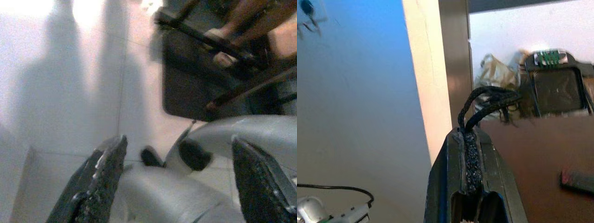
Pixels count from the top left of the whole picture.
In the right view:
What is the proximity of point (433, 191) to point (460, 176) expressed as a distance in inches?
0.45

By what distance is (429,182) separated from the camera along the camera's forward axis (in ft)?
0.234

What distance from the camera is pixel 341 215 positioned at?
31.3 cm

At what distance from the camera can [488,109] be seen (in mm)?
93

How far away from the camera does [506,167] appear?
75 millimetres

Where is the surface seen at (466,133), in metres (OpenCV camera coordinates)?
(0.010, 0.011, 0.091)

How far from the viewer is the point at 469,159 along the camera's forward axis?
2.97 inches

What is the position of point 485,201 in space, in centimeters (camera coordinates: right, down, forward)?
(1.5, 3.4, 6.9)

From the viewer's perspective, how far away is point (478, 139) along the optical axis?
8.6 cm

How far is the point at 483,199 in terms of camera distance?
0.224 ft

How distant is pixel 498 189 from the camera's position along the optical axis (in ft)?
0.216

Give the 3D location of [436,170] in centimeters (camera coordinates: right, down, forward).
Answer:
(-0.4, 2.4, 7.5)

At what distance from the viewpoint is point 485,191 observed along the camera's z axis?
6.6cm

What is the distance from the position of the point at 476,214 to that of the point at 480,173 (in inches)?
0.70
